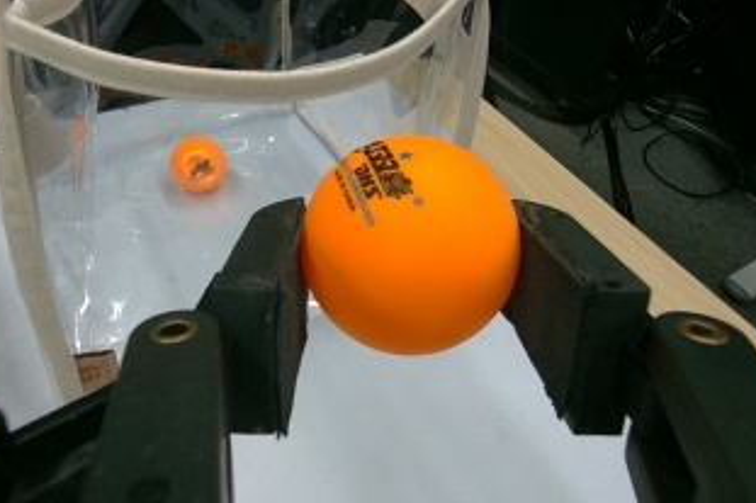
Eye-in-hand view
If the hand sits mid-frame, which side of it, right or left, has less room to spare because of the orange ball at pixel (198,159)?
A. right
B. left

B

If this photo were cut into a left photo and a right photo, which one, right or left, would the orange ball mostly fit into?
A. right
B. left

B

